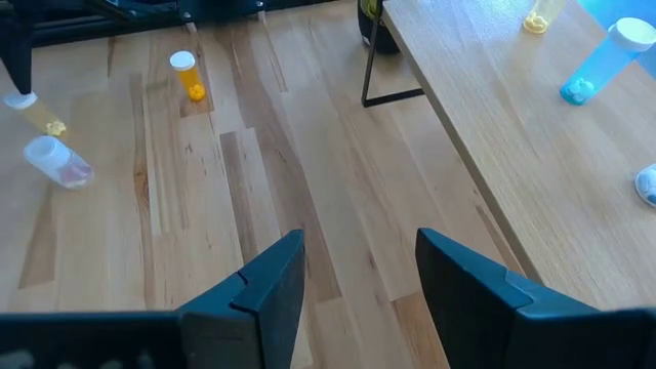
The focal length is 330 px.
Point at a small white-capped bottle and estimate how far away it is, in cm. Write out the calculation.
Pixel: (51, 157)
Endpoints: (48, 176), (69, 149)
Span in pixels = sqrt((69 - 48)**2 + (176 - 149)**2) = 34 px
Physical span ~ 3.6 cm
Depth = focal length * physical span / span in pixels = 330 * 3.6 / 34 = 34.9 cm
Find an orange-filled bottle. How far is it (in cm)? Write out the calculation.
Pixel: (182, 60)
Endpoints: (177, 52), (203, 98)
Span in pixels = sqrt((203 - 177)**2 + (98 - 52)**2) = 53 px
Physical span ~ 6.4 cm
Depth = focal length * physical span / span in pixels = 330 * 6.4 / 53 = 39.8 cm
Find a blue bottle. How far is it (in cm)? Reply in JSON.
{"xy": [629, 40], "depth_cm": 21.6}
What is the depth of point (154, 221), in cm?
35.8
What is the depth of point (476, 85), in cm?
27.5
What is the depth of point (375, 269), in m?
0.346
